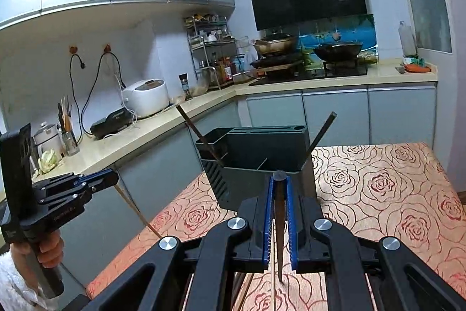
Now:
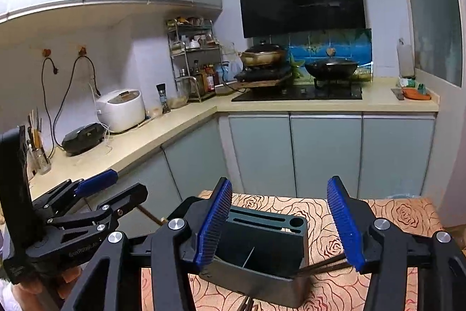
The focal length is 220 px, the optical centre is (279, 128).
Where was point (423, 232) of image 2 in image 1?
[420, 166]
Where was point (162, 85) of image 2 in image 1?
[184, 75]
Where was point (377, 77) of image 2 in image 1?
[383, 59]
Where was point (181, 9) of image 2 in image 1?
[198, 8]
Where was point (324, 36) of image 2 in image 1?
[330, 24]
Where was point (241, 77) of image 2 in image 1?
[256, 63]
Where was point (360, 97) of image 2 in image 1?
[365, 73]
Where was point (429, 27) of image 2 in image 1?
[423, 6]
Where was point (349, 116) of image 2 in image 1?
[355, 90]
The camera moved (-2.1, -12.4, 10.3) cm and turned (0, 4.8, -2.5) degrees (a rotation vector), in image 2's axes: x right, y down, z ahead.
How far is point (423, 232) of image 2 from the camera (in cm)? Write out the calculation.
In image 1: (420, 166)
Lens distortion: too large to triangulate
Depth ≈ 36.5 cm
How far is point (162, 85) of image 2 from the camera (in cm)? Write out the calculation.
In image 1: (184, 75)
Lens distortion: too large to triangulate
Depth ≈ 117.0 cm
